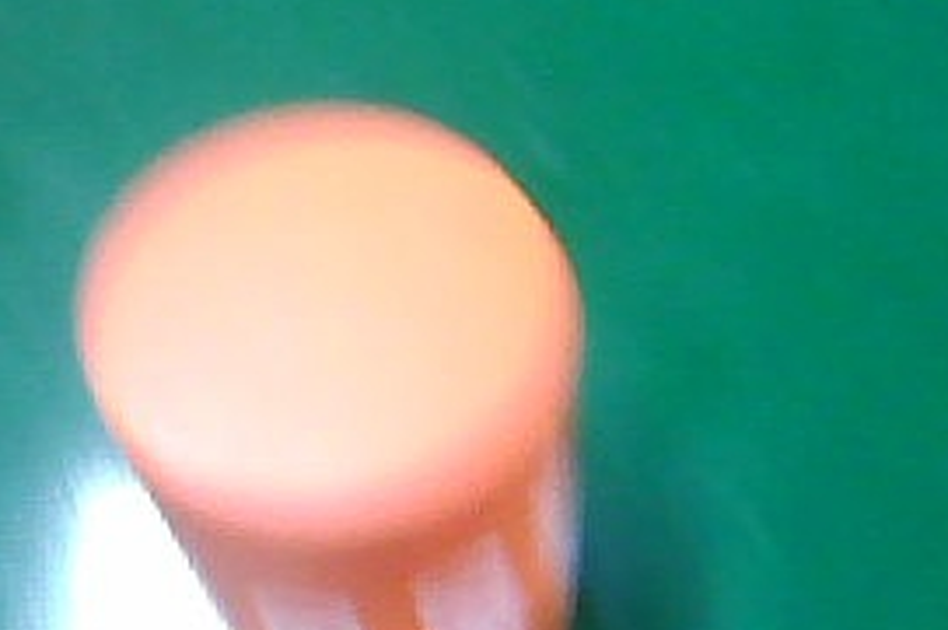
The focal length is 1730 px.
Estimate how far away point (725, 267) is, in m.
0.268
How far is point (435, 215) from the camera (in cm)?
17.8
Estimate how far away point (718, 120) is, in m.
0.281
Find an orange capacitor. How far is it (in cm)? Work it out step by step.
Pixel: (327, 313)
Edge pixels: (178, 534), (575, 291)
Size in the image = √((575 - 178)² + (534 - 291)²) = 465 px
Real size ≈ 4.6 cm
Depth = focal length × real size / size in the image = 1730 × 4.6 / 465 = 17.1 cm
